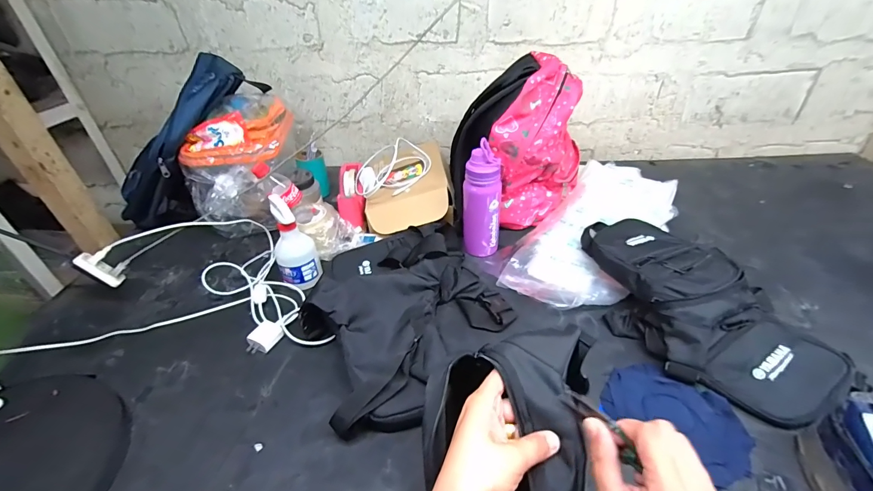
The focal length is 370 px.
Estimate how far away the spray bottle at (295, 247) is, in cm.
72.7
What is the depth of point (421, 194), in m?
0.896
